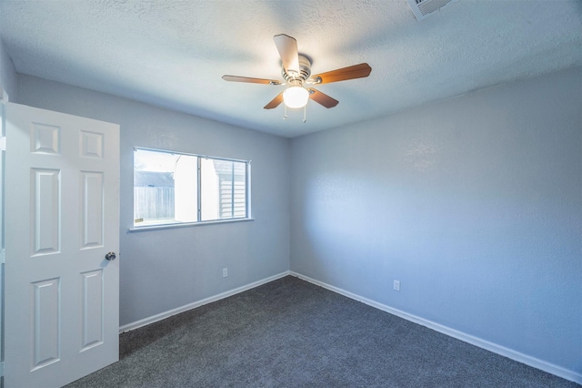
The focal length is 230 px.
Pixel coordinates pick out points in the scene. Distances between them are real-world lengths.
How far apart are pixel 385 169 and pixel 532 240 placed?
1466mm

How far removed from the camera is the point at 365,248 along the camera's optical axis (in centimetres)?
314

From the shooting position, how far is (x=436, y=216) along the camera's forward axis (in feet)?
8.33

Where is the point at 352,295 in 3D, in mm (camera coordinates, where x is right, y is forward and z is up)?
(854, 3258, -1411)

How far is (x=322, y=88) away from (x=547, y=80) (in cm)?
185

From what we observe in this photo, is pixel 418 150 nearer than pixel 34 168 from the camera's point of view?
No

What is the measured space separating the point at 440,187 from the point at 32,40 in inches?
140

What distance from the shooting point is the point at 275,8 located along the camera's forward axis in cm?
128

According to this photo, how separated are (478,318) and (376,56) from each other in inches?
101

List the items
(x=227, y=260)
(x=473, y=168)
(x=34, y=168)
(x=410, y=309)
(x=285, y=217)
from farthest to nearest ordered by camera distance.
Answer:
1. (x=285, y=217)
2. (x=227, y=260)
3. (x=410, y=309)
4. (x=473, y=168)
5. (x=34, y=168)

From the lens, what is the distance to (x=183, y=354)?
210 centimetres

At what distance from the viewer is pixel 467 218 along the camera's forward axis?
91.9 inches

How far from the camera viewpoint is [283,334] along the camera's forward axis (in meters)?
2.41

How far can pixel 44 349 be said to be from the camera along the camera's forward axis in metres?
1.69

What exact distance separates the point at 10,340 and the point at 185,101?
2.32 meters

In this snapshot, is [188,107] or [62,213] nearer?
[62,213]

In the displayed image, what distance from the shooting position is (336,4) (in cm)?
126

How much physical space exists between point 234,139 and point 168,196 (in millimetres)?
1168

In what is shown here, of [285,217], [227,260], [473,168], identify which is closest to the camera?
[473,168]

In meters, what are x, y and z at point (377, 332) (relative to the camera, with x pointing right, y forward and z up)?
(0.91, 2.46, -1.46)

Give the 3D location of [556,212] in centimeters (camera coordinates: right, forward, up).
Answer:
(216, 190, -15)

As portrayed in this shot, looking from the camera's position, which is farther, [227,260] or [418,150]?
[227,260]

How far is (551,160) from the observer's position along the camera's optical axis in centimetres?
192
